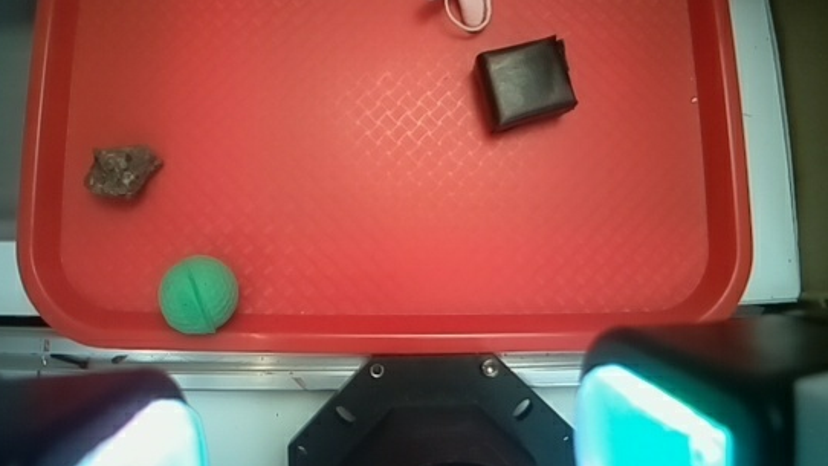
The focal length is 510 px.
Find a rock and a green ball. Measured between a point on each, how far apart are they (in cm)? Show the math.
Rock: pixel (121, 171), depth: about 27.6 cm
Green ball: pixel (199, 294), depth: about 25.5 cm
Gap in the image plane: about 8.3 cm
Depth gap = 27.6 - 25.5 = 2.1 cm
Total distance = sqrt(gap in the image plane^2 + depth gap^2) = sqrt(8.3^2 + 2.1^2) = 8.6 cm
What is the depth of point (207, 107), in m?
0.297
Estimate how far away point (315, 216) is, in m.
0.294
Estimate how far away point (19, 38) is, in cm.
30.5
